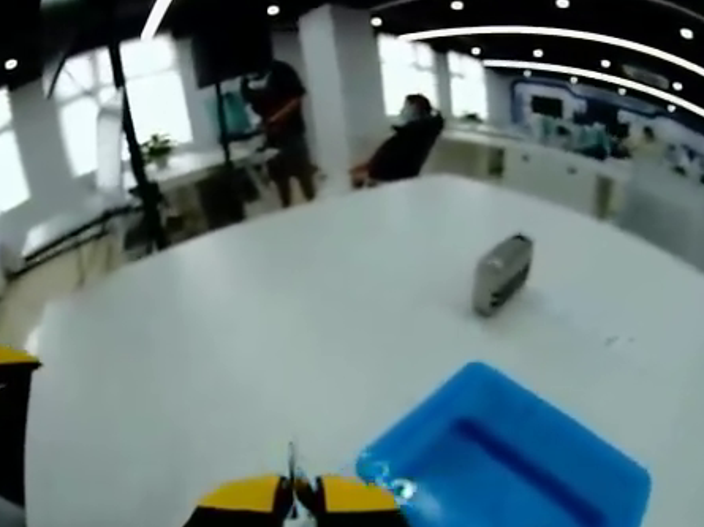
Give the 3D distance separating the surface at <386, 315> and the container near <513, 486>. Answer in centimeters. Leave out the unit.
23.4
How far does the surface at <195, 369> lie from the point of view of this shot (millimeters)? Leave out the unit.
299
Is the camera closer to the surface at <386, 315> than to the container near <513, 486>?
no
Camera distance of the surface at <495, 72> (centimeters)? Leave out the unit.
507.1
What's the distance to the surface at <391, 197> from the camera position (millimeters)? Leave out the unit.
837
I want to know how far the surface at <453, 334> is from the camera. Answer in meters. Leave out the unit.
0.343
